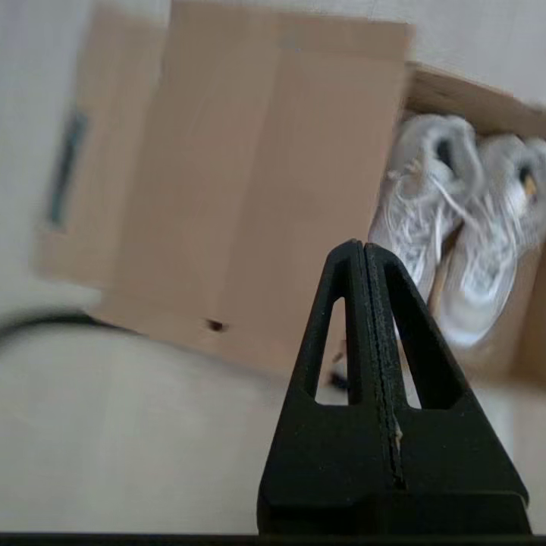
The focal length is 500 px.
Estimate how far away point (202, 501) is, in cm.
69.5
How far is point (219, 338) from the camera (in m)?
0.623
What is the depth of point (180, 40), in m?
0.637
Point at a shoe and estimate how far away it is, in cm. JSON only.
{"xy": [519, 209], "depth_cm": 62.0}
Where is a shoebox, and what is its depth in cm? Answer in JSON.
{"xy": [240, 105], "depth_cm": 62.4}
